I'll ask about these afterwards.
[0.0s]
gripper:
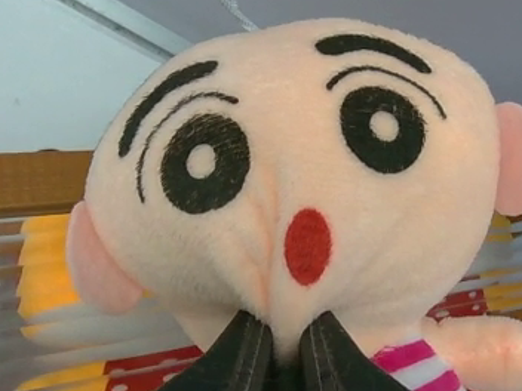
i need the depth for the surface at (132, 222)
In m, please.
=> The depth is 0.134 metres.
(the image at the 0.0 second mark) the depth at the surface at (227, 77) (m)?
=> About 0.138 metres.
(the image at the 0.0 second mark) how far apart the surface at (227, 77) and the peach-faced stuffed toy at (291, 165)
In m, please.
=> The distance is about 0.029 metres.
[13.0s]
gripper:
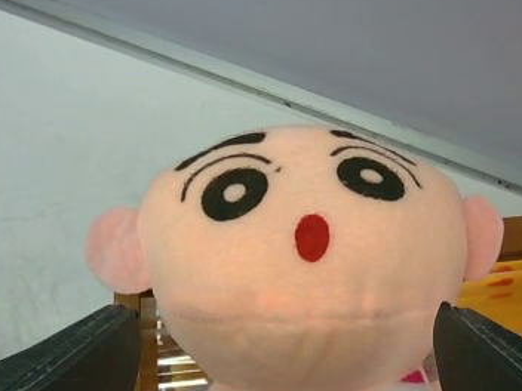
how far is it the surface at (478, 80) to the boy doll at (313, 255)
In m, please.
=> Around 0.447 metres, point to point.
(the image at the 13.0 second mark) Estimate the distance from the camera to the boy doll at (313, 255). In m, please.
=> Around 0.165 metres.
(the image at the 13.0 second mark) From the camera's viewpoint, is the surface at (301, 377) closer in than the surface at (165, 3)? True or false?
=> true
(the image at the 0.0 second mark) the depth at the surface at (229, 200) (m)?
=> It's about 0.124 metres away.
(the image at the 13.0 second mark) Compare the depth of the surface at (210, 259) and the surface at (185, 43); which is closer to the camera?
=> The surface at (210, 259), by the look of it.
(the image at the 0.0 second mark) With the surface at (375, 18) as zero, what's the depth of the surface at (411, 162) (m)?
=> Roughly -0.328 metres.
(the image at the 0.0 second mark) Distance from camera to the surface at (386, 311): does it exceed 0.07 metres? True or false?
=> true
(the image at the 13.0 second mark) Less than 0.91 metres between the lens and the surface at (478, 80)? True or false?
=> true
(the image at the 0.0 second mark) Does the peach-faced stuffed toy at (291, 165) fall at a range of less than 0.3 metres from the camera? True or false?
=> true
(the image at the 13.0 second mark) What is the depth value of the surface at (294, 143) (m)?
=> 0.191 metres or so.
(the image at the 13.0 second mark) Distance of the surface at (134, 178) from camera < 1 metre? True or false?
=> true
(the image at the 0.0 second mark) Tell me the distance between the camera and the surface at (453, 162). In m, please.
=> Its depth is about 0.132 metres.
